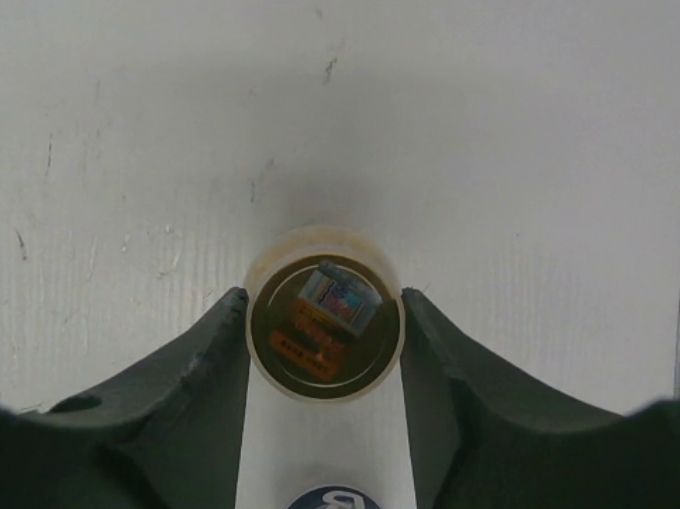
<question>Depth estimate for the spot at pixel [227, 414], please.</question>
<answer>0.111 m</answer>
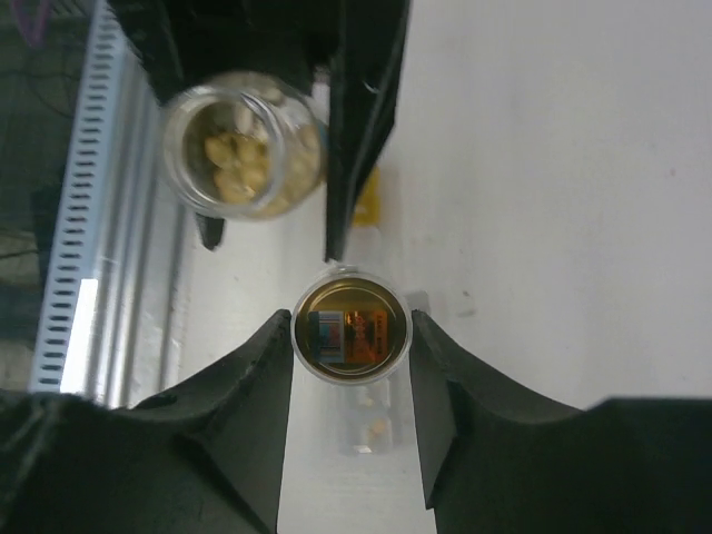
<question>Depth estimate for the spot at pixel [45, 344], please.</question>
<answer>0.362 m</answer>
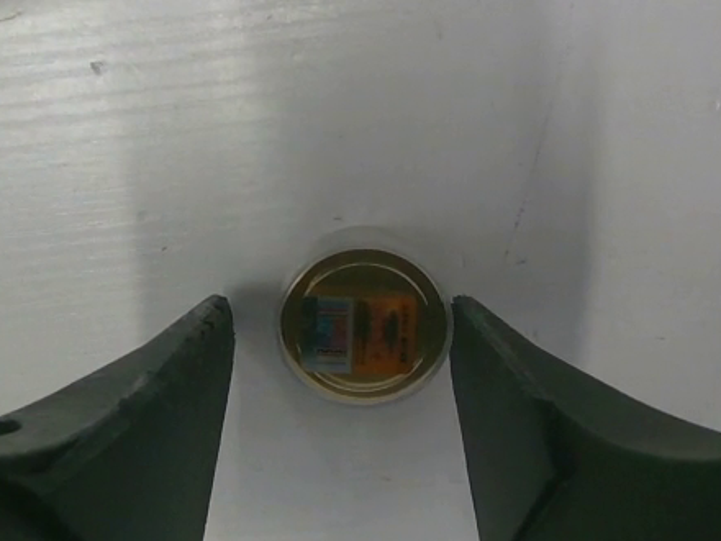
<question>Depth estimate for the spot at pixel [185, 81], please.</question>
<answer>0.136 m</answer>
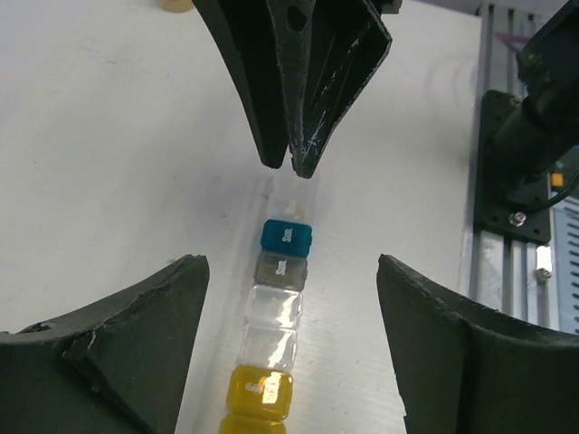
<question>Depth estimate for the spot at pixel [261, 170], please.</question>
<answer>0.345 m</answer>
